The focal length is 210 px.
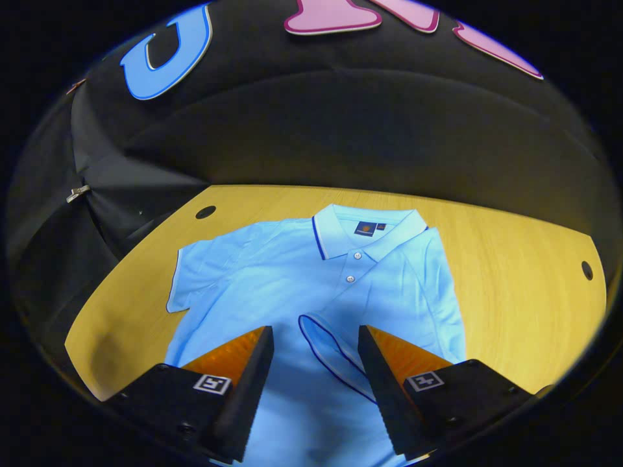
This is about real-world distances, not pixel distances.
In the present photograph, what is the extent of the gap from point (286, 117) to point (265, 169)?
162 millimetres

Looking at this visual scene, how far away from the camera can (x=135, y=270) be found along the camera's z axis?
30.8cm

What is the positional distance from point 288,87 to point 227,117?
0.138 m

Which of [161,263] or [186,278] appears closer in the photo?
[186,278]

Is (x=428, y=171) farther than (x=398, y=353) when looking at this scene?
Yes

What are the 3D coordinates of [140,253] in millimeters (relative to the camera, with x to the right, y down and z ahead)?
(-390, 48, 354)

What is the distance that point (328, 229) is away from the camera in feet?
1.039

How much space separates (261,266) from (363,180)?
243 millimetres

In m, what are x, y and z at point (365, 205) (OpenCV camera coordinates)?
(0.094, -0.055, 0.350)

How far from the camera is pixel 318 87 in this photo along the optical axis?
0.697ft

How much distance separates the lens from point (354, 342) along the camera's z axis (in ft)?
0.560

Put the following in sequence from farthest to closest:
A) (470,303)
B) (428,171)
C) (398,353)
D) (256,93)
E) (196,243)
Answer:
(196,243)
(428,171)
(256,93)
(470,303)
(398,353)

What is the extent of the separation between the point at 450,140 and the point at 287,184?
33.8 centimetres

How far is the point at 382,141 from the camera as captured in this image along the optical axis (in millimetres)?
268

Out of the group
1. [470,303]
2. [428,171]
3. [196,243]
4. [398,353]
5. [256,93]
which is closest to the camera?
[398,353]

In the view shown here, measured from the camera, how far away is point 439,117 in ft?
0.638

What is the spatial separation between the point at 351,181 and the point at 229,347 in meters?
0.354

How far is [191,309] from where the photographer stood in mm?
224

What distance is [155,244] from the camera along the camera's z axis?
1.202 ft

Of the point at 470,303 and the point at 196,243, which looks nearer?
the point at 470,303

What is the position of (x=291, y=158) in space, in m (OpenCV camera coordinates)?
(-0.037, -0.158, 0.363)

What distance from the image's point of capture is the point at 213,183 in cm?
52.7

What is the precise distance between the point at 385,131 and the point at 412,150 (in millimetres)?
53
